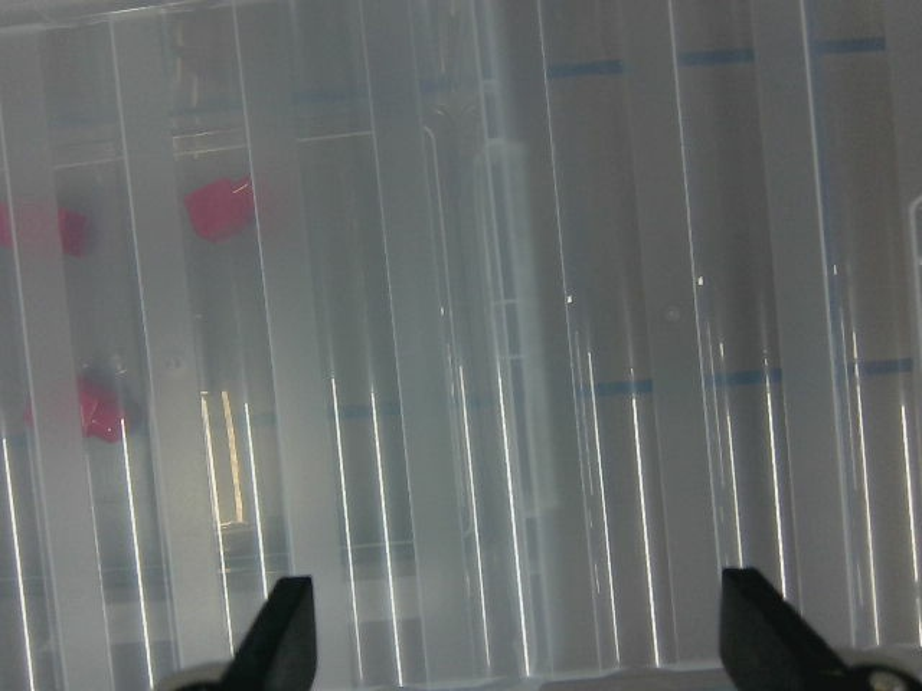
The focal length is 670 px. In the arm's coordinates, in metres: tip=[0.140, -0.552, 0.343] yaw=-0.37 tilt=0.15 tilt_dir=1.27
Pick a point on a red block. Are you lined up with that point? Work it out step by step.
Red block: at (222, 208)
Where the gripper would land: (487, 437)
Gap right in the picture ≈ -0.196 m
Gap up in the picture ≈ 0.176 m
Picture right, in the arm's axes = (cos(yaw), sin(yaw)) = (cos(-0.37), sin(-0.37)) = (0.932, -0.362)
Picture up, in the arm's axes = (-sin(yaw), cos(yaw)) = (0.362, 0.932)
Move = gap right × picture right + gap up × picture up = -0.196 × (0.932, -0.362) + 0.176 × (0.362, 0.932) = (-0.119, 0.235) m
Goal = tip + move = (0.140, -0.552) + (-0.119, 0.235) = (0.021, -0.317) m
Distance to move = √((-0.119)² + 0.235²) = 0.263 m
Lined up (within 0.02 m)? 0.263 ≥ 0.02, so no
